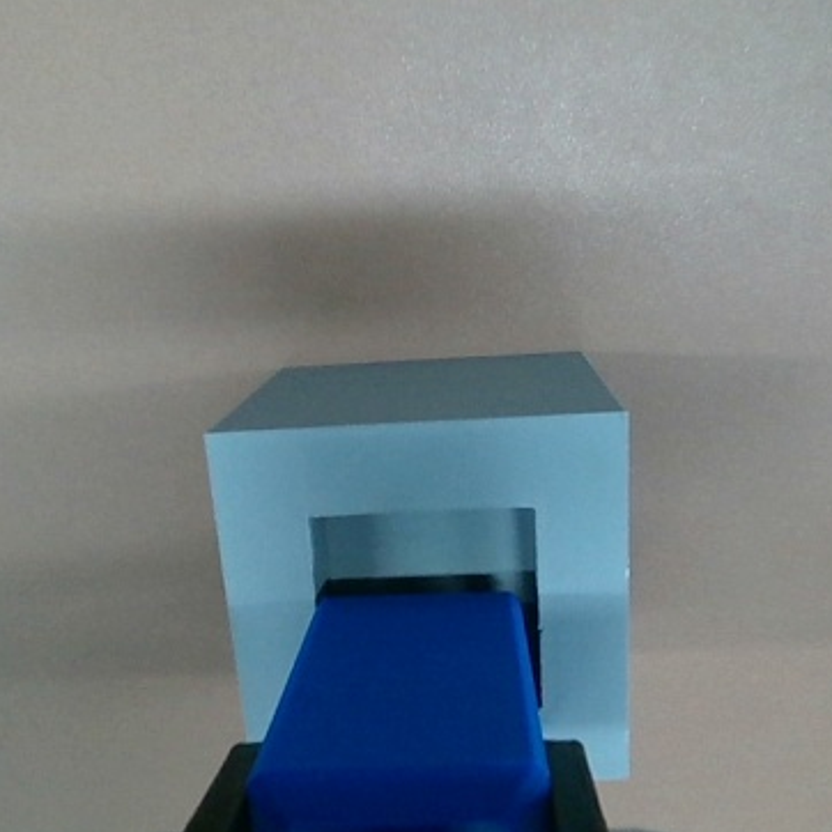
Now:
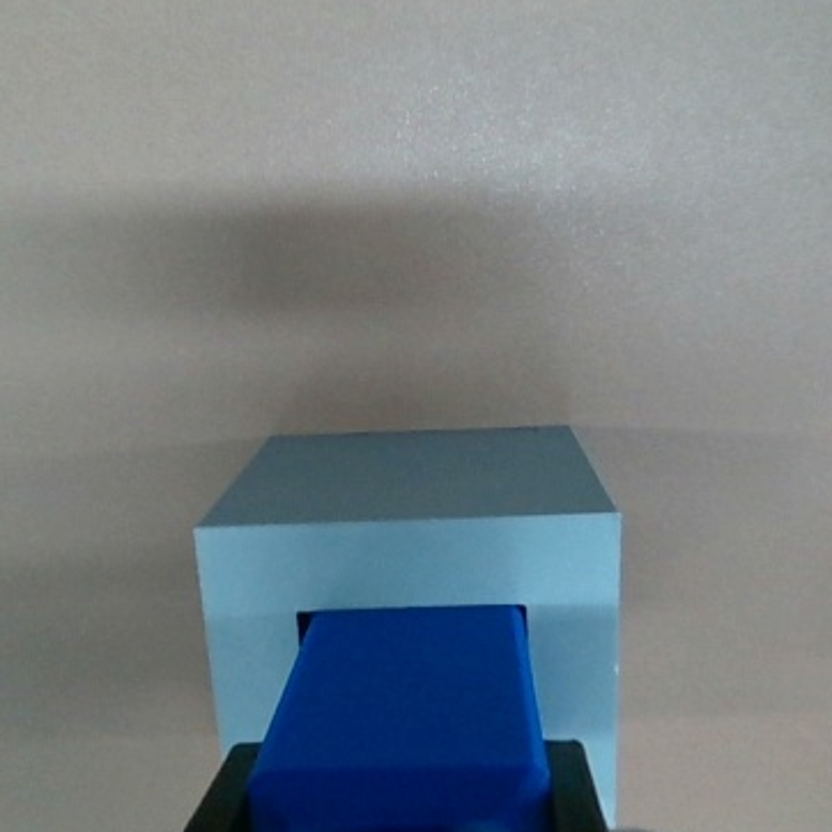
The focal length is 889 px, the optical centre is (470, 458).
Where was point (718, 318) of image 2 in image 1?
[730, 235]
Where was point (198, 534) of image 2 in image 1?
[211, 444]
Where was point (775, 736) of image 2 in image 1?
[798, 665]
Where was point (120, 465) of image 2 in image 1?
[137, 399]
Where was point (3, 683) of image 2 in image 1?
[28, 621]
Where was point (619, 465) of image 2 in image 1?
[633, 388]
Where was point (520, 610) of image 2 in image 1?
[532, 510]
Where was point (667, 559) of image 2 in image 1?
[684, 484]
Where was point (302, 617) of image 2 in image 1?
[315, 523]
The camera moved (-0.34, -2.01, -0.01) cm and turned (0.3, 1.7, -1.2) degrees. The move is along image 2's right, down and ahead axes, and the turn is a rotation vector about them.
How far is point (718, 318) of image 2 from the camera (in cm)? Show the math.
Same point in image 1: (730, 235)
Lens distortion: small
With the camera's turn undone = (730, 235) rotated by (-0.3, -1.7, 1.2) degrees = (706, 247)
Disparity in y = 247 - 318 = -71 px
Pixels from centre = 247 - 458 = -211 px
Depth = (focal length * move down - pixels from centre * move ahead) / disparity = (889 * (-2.01) - (-211) * (-0.01)) / (-71) = (-1786.89 - 2.11) / (-71) = -1789 / (-71) = 25.2 cm
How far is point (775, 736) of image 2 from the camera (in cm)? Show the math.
Same point in image 1: (798, 665)
Lens distortion: small
With the camera's turn undone = (798, 665) rotated by (-0.3, -1.7, 1.2) degrees = (764, 674)
Disparity in y = 674 - 736 = -62 px
Pixels from centre = 674 - 458 = 216 px
Depth = (focal length * move down - pixels from centre * move ahead) / disparity = (889 * (-2.01) - 216 * (-0.01)) / (-62) = (-1786.89 - (-2.16)) / (-62) = -1784.73 / (-62) = 28.8 cm
